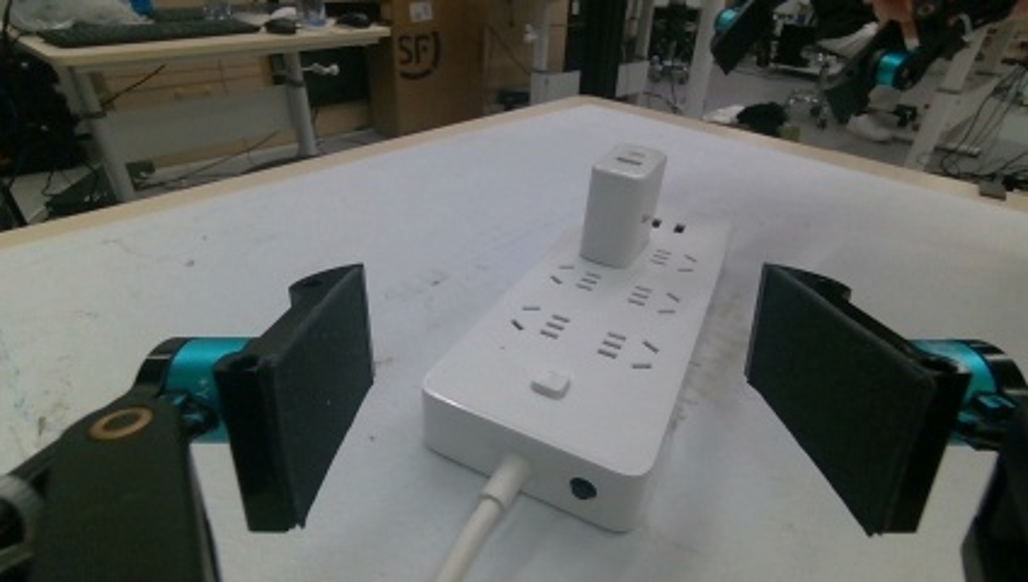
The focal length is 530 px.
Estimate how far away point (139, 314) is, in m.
0.27
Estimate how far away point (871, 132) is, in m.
3.00
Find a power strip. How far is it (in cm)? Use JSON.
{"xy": [554, 386], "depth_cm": 18.8}
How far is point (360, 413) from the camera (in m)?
0.22
